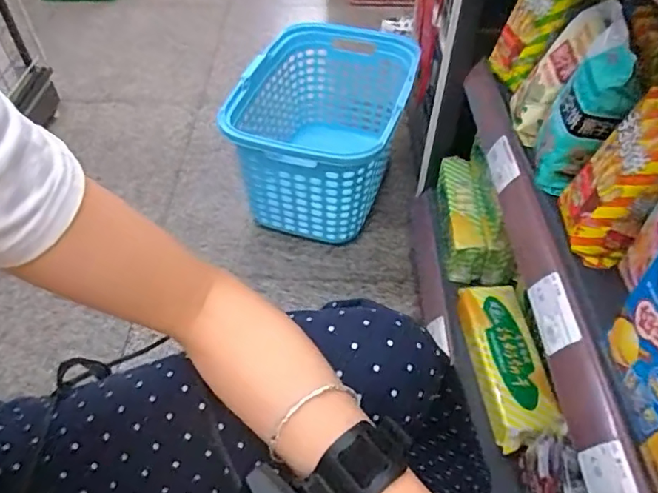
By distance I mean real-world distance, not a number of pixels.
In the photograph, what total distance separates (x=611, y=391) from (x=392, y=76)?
2.919 feet

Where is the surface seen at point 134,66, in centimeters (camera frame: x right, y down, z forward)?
(-59.3, -54.9, 158.3)

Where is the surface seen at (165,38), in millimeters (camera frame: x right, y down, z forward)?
(-578, -734, 1837)

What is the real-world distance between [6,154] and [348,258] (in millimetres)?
843

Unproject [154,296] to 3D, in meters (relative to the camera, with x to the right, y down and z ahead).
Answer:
(-0.107, 0.031, 0.324)

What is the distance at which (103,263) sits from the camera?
31.1cm

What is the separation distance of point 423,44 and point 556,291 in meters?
0.762

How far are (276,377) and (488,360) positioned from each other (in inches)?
18.61

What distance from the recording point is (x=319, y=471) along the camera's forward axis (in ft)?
0.968

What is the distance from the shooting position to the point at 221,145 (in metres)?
1.273

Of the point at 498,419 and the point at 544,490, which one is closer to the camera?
the point at 544,490

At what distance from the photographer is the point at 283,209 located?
1.014 m

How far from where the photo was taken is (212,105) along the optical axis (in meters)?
1.448

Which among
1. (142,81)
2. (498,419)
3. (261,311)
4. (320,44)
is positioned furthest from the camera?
(142,81)

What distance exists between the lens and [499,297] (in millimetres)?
781

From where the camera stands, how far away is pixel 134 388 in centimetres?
38.2

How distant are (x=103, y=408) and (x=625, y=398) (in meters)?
0.393

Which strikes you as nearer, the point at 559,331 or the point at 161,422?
the point at 161,422

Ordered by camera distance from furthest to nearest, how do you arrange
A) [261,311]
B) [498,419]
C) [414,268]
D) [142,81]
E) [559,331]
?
[142,81] > [414,268] > [498,419] > [559,331] > [261,311]

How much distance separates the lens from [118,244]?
0.314 metres

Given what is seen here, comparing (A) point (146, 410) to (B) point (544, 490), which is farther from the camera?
(B) point (544, 490)

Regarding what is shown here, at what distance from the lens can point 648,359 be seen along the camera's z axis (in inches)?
15.53

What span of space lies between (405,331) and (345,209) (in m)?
0.615
